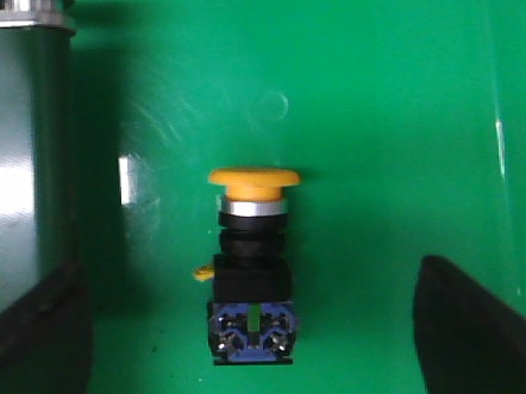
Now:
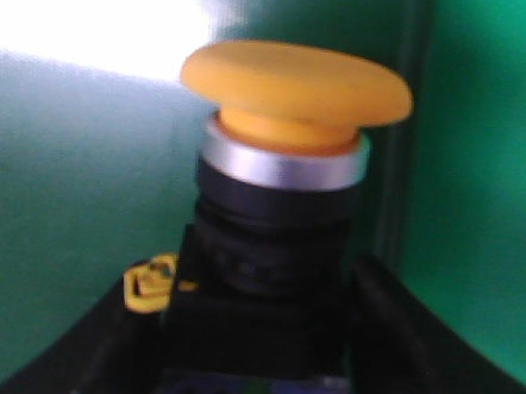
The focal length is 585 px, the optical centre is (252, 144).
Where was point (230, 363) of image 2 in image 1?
moved
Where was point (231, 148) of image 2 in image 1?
moved
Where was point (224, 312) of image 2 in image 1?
moved
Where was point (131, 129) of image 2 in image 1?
out of view
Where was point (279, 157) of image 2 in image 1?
moved
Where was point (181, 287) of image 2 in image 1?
on the gripper
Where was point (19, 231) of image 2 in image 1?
out of view
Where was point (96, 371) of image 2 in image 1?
on the gripper
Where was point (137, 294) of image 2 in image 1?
on the gripper
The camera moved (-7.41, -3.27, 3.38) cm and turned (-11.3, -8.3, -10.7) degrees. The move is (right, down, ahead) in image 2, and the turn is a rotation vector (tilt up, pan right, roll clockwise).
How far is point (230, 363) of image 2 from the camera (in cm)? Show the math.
In image 1: it moved, so can't triangulate
Estimated depth ≈ 9.8 cm
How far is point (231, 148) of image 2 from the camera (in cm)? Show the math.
In image 1: it moved, so can't triangulate
Estimated depth ≈ 9.2 cm
